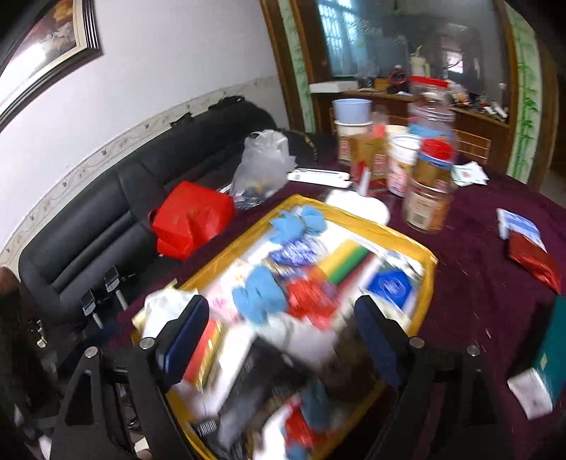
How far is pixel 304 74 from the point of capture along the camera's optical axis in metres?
1.246

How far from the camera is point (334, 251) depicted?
11.13 inches

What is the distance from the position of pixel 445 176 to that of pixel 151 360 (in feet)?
1.165

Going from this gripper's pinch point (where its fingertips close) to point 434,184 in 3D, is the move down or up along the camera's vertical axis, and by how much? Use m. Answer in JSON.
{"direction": "up", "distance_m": 0.113}

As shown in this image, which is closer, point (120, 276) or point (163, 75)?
point (120, 276)

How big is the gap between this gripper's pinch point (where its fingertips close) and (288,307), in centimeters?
10.1

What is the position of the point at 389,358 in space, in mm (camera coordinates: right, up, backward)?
(42, -47, -68)

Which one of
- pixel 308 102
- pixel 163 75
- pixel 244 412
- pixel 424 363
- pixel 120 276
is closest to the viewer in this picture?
pixel 424 363

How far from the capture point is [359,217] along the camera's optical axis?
289 millimetres

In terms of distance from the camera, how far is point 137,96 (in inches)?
33.52

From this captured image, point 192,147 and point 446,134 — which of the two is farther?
point 192,147

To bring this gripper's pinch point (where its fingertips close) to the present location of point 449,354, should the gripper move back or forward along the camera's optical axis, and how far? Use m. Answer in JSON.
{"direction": "back", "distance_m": 0.071}

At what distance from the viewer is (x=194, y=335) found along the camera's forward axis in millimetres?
91

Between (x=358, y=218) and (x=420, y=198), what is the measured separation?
0.106m

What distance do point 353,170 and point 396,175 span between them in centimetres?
8.4

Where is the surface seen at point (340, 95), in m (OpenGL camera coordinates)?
(0.356, 0.869, -1.086)

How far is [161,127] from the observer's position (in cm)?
104.9

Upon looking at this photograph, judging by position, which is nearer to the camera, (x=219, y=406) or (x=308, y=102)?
(x=219, y=406)

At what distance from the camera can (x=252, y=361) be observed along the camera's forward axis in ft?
0.580

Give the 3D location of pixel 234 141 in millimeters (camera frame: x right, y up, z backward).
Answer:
(-290, 577, -1189)

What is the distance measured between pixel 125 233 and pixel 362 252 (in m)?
1.043

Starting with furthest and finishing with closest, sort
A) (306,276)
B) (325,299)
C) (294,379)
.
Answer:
(306,276) > (325,299) > (294,379)

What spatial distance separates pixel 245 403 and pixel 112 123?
1398mm

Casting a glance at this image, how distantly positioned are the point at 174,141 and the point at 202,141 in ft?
0.522

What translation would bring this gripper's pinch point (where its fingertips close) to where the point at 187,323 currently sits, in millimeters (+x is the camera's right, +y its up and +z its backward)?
(-44, -2, 43)

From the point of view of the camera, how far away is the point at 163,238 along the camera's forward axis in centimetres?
82.6

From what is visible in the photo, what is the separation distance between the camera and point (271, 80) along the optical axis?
1439 millimetres
